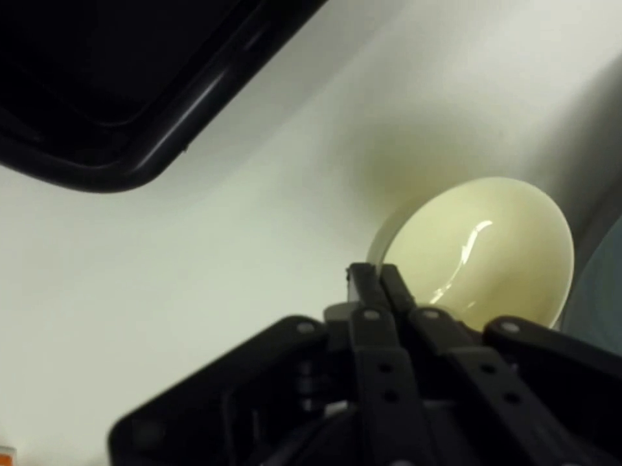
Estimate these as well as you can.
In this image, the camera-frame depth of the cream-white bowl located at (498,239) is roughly 187 millimeters.
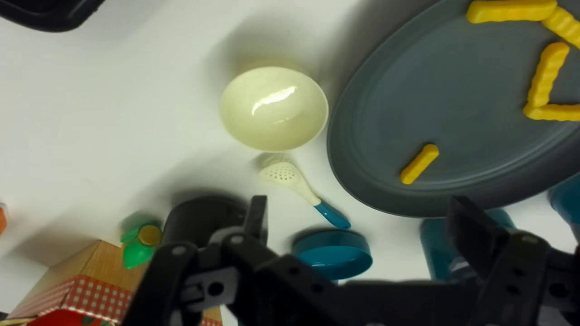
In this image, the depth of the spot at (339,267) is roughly 498 millimeters.
